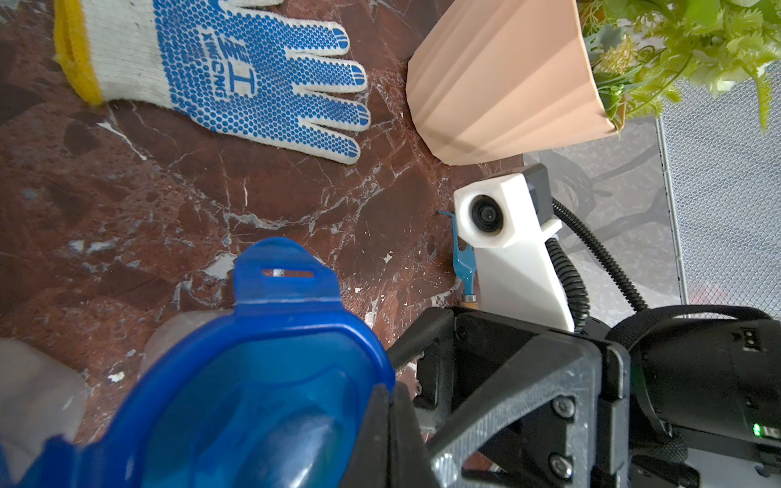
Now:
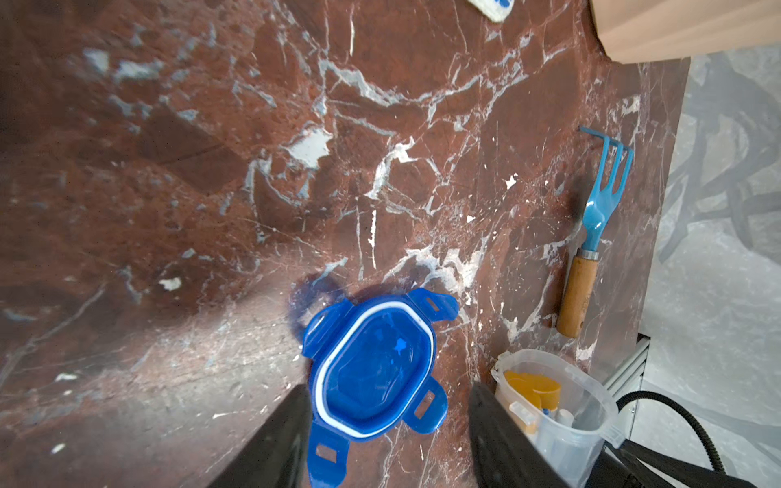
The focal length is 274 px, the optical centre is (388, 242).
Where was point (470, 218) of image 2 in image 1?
[358, 289]
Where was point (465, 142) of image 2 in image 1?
[342, 239]
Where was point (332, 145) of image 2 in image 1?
[237, 262]
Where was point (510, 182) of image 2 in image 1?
[387, 258]
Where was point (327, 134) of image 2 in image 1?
[233, 256]
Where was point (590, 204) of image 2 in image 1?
[456, 261]
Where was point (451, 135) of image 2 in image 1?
[330, 237]
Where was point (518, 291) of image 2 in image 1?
hidden
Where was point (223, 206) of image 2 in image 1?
[157, 316]
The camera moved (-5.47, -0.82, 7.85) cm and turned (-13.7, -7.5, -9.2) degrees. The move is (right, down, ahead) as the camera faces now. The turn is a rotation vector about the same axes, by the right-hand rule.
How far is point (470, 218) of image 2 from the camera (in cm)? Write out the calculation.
Same point in image 1: (358, 289)
Lens distortion: small
Corrected for the turn = (358, 289) rotated by (13.7, 7.5, 9.2) degrees = (392, 221)
Parallax in x = 392 - 470 = -78 px
Pixels from centre = 392 - 388 = 4 px
Depth = (focal length · move right - pixels from centre · move ahead) / parallax = (274 · (-5.47) - 4 · 7.85) / (-78) = (-1498.78 - 31.4) / (-78) = -1530.18 / (-78) = 19.6 cm
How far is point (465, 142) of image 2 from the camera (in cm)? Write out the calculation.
Same point in image 1: (342, 239)
Lens distortion: small
Corrected for the turn = (342, 239) rotated by (13.7, 7.5, 9.2) degrees = (384, 168)
Parallax in x = 384 - 465 = -81 px
Pixels from centre = 384 - 388 = -4 px
Depth = (focal length · move right - pixels from centre · move ahead) / parallax = (274 · (-5.47) - (-4) · 7.85) / (-81) = (-1498.78 - (-31.4)) / (-81) = -1467.38 / (-81) = 18.1 cm
